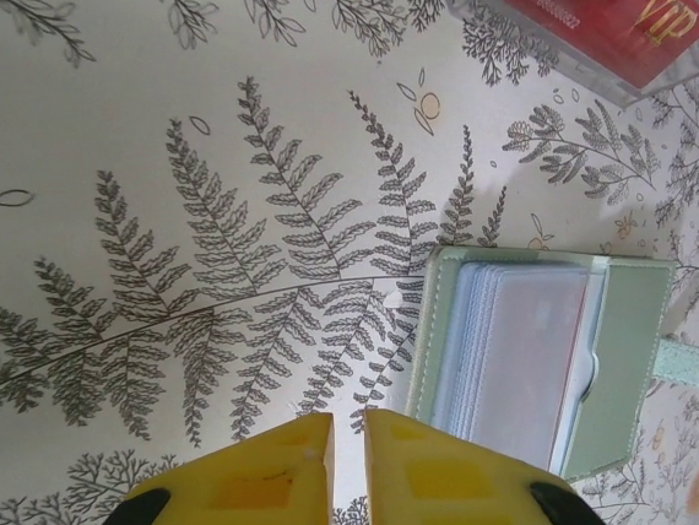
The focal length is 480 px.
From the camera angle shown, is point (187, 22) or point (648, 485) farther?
point (648, 485)

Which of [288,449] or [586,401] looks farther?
[586,401]

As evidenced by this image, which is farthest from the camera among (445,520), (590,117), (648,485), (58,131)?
(648,485)

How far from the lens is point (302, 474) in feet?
0.23

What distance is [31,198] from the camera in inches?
3.52

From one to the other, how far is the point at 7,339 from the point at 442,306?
0.11 metres

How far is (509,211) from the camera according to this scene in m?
0.17

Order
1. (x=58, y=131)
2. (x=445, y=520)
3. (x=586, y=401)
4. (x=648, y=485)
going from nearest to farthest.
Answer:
(x=445, y=520)
(x=58, y=131)
(x=586, y=401)
(x=648, y=485)

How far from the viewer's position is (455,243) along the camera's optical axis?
15.6 centimetres

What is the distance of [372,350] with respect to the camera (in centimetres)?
14.5

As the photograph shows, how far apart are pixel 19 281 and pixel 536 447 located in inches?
7.08

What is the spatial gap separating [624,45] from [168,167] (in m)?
0.15

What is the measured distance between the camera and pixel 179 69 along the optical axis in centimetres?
10.0

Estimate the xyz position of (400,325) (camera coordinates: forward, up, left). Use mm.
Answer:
(150, -20, -16)

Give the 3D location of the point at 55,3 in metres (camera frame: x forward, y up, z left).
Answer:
(0.086, 0.048, 0.054)

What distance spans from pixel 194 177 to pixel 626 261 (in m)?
0.18

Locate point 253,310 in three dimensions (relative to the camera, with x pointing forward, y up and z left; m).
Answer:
(0.120, -0.012, 0.024)

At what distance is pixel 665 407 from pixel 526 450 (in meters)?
0.15

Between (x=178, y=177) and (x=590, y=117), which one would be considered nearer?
(x=178, y=177)

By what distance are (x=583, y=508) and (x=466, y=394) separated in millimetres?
96

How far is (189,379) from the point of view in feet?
0.38

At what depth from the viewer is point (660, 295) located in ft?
0.75

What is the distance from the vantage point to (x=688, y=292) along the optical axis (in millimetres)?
267
